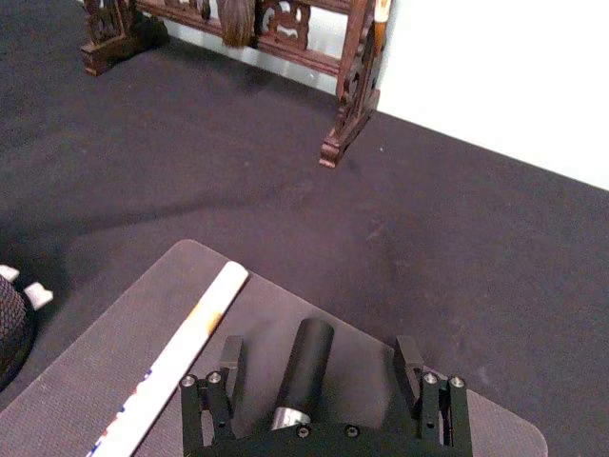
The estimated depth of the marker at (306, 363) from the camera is 18.2 cm.
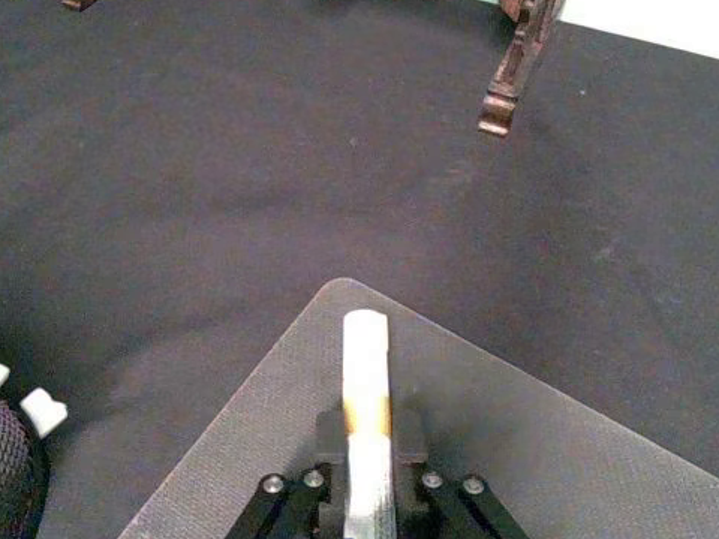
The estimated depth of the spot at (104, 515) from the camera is 17.8 cm.
